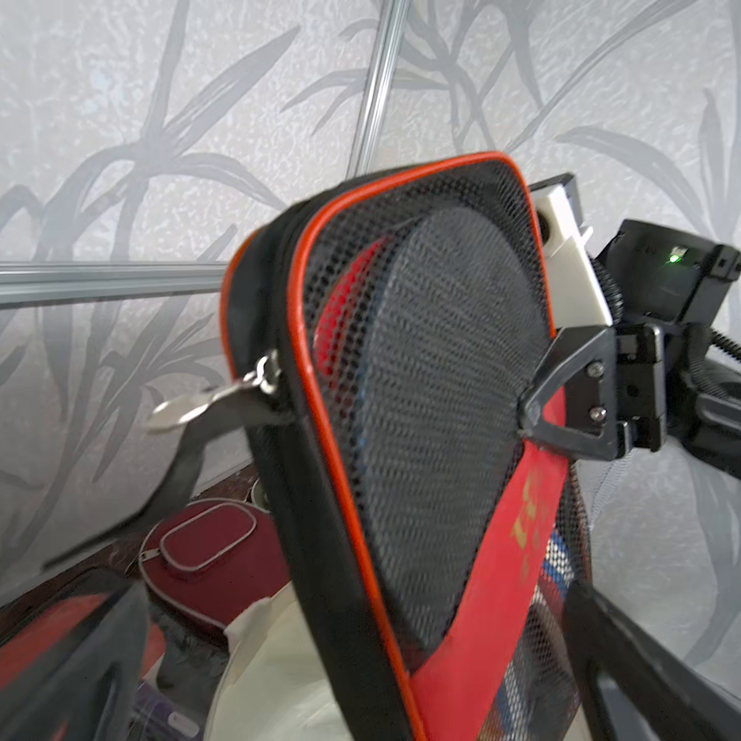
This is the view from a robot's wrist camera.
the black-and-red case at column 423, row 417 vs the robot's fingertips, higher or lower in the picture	higher
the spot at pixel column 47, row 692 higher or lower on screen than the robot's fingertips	lower
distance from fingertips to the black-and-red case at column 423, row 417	5.3 cm
